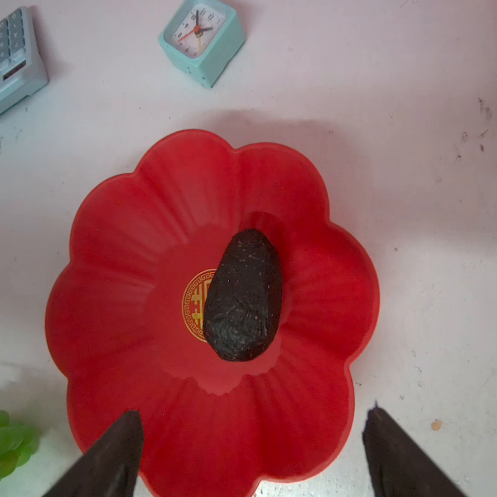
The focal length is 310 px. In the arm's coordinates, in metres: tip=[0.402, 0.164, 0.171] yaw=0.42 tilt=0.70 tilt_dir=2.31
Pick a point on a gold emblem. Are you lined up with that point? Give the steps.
Gold emblem: pixel (196, 290)
Going straight down, the gripper lands at: (301, 359)
Gap right in the image ~ -0.091 m
Gap up in the image ~ 0.053 m
Image right, in the arm's axes = (cos(yaw), sin(yaw)) = (cos(0.42), sin(0.42)) = (0.913, 0.408)
Image up, in the arm's axes = (-sin(yaw), cos(yaw)) = (-0.408, 0.913)
Move = gap right * image right + gap up * image up = -0.091 * (0.913, 0.408) + 0.053 * (-0.408, 0.913) = (-0.105, 0.011) m
Goal = tip + move = (0.402, 0.164) + (-0.105, 0.011) = (0.297, 0.175) m
Distance to move = sqrt((-0.105)**2 + 0.011**2) = 0.106 m
Lined up (within 0.02 m)? 0.106 >= 0.02, so no
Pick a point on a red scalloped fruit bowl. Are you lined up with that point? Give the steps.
Red scalloped fruit bowl: pixel (248, 422)
Going straight down, the gripper lands at: (301, 359)
Gap right in the image ~ -0.041 m
Gap up in the image ~ -0.043 m
Image right, in the arm's axes = (cos(yaw), sin(yaw)) = (cos(0.42), sin(0.42)) = (0.913, 0.408)
Image up, in the arm's axes = (-sin(yaw), cos(yaw)) = (-0.408, 0.913)
Move = gap right * image right + gap up * image up = -0.041 * (0.913, 0.408) + (-0.043) * (-0.408, 0.913) = (-0.020, -0.056) m
Goal = tip + move = (0.402, 0.164) + (-0.020, -0.056) = (0.382, 0.108) m
Distance to move = sqrt((-0.020)**2 + (-0.056)**2) = 0.059 m
Lined up (within 0.02 m)? 0.059 >= 0.02, so no
